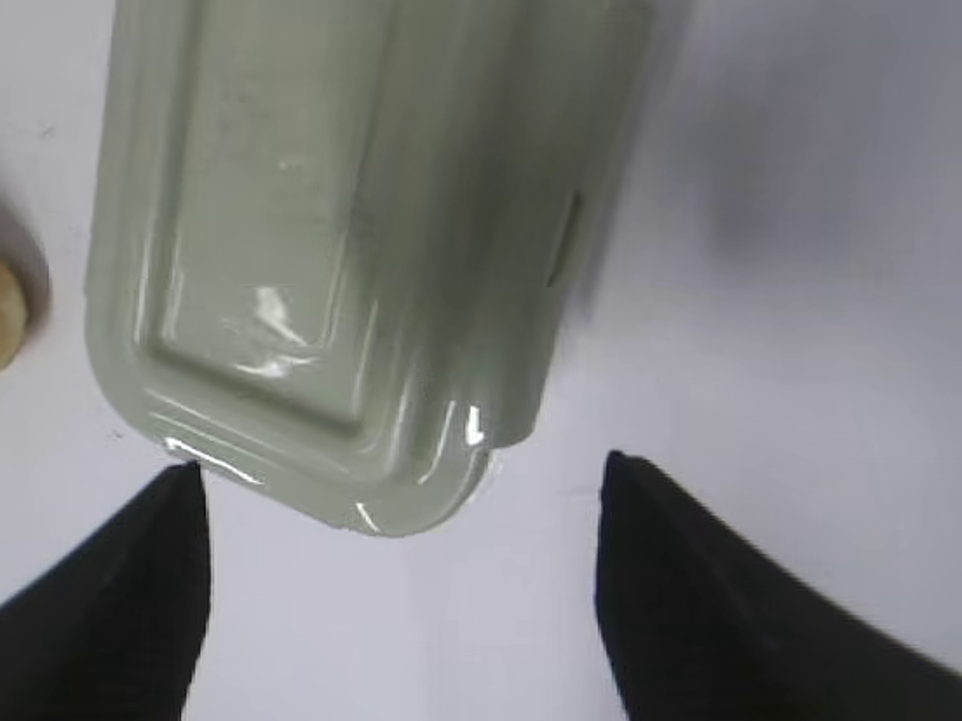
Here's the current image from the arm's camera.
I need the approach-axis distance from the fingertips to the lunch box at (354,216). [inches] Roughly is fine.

2

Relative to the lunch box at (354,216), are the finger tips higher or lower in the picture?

lower

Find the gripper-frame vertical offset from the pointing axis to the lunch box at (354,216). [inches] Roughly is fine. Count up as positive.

1

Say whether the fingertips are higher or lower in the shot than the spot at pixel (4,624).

higher

